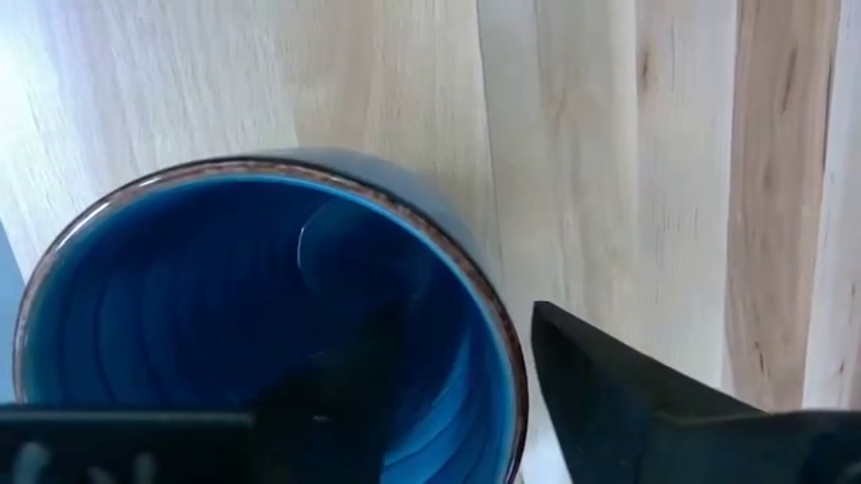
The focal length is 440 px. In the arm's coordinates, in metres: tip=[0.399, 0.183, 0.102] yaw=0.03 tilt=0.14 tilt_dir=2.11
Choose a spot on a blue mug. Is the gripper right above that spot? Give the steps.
Blue mug: pixel (219, 274)
Spot straight below the gripper: (470, 235)
Offset right in the image ≈ -0.071 m
Offset up in the image ≈ 0.008 m (measured in the arm's xy plane; from this camera angle, the point appears below the landing spot)
Image right, in the arm's axes = (cos(yaw), sin(yaw)) = (cos(0.03), sin(0.03)) = (1.000, 0.030)
Image up, in the arm's axes = (-sin(yaw), cos(yaw)) = (-0.030, 1.000)
Move = offset right × image right + offset up × image up = -0.071 × (1.000, 0.030) + 0.008 × (-0.030, 1.000) = (-0.071, 0.006) m
Target = tip + move = (0.399, 0.183) + (-0.071, 0.006) = (0.328, 0.189) m
Distance to move = √((-0.071)² + 0.006²) = 0.071 m
Lined up (within 0.02 m)? 0.071 ≥ 0.02, so no
